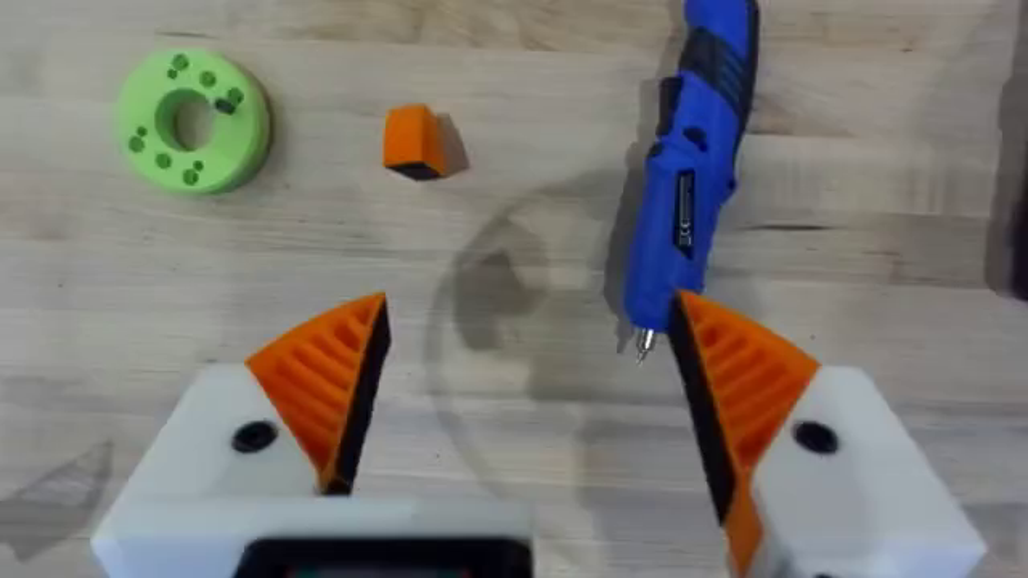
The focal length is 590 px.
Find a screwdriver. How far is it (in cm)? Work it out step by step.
Position in the image: (688, 161)
Endpoints: (644, 164), (734, 182)
Size in the image = √((734 − 644)² + (182 − 164)²) = 92 px
Actual size ≈ 5.4 cm
Distance = focal length × actual size / size in the image = 590 × 5.4 / 92 = 34.6 cm
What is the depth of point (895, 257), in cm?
38.0
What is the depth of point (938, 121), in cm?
37.3
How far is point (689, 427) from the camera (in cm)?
39.0
